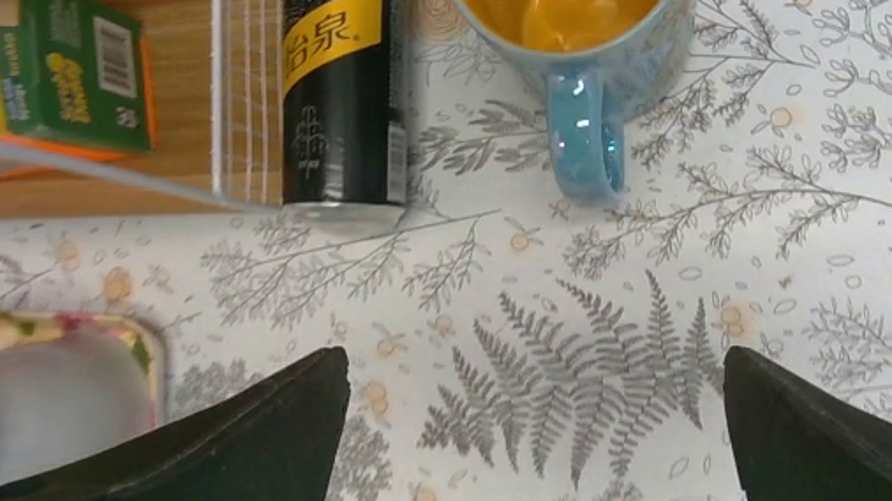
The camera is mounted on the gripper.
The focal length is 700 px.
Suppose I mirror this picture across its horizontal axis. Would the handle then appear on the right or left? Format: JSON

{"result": "right"}

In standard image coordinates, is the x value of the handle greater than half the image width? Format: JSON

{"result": "yes"}

